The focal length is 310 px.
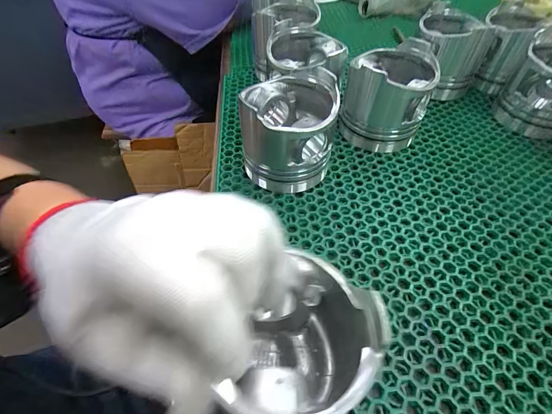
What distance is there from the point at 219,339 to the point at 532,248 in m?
0.290

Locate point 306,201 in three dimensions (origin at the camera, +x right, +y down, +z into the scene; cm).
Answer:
(3.0, -0.6, 30.1)

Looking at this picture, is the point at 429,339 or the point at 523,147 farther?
the point at 523,147

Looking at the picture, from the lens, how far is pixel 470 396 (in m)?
0.194

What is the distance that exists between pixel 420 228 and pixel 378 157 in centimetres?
9.8

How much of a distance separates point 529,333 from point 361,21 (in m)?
0.607

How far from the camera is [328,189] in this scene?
0.312 metres

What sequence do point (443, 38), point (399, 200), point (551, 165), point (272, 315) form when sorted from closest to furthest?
point (272, 315) < point (399, 200) < point (551, 165) < point (443, 38)

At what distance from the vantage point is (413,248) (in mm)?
265

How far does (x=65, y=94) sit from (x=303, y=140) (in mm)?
1195

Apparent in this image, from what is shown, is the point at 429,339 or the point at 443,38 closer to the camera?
the point at 429,339

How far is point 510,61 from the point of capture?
39.8 cm

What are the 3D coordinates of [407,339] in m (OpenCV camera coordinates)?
(0.093, 0.094, 0.216)

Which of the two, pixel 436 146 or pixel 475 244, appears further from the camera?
pixel 436 146

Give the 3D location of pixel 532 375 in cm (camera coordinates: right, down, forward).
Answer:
(16.9, 11.1, 20.1)

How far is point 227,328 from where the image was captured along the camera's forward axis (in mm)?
105

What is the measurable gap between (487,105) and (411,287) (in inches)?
12.12

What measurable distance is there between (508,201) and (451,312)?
0.147 metres

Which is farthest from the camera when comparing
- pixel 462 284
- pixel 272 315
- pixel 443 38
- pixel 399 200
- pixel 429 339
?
pixel 443 38

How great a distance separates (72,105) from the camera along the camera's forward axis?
1.141 meters

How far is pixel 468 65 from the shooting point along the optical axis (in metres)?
0.380

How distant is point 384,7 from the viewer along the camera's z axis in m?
0.589

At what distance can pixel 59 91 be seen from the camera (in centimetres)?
108.8
